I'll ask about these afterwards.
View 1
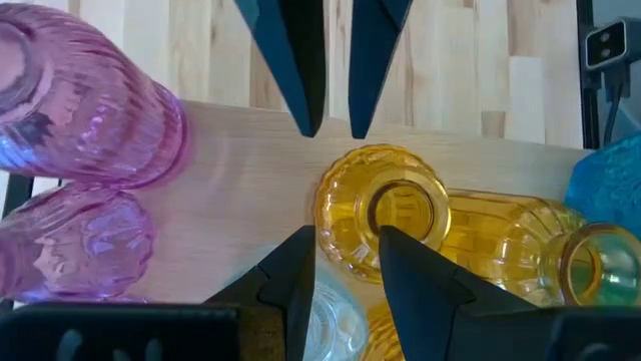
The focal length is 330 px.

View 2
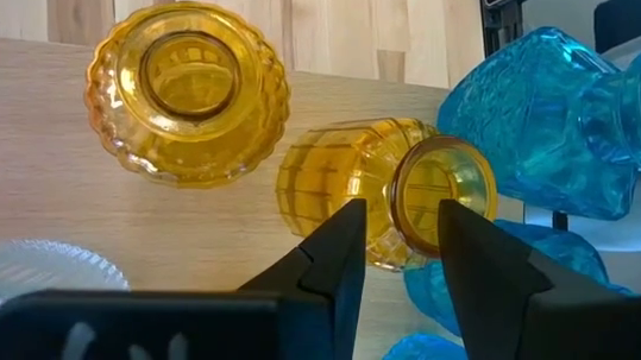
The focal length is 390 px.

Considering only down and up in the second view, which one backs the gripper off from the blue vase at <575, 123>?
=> Down
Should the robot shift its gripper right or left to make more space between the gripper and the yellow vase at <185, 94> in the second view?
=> Right
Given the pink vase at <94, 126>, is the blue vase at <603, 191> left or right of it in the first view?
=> Right
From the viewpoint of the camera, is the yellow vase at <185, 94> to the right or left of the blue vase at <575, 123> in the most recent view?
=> Left
